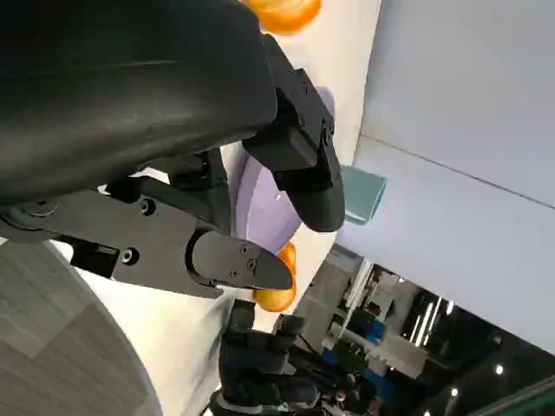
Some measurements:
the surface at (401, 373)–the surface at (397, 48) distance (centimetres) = 488.0
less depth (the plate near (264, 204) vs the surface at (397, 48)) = plate near (264, 204)
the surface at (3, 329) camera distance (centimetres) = 90.3
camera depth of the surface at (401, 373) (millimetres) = 4514
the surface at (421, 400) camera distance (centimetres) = 438.0
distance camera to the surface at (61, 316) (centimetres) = 106.6
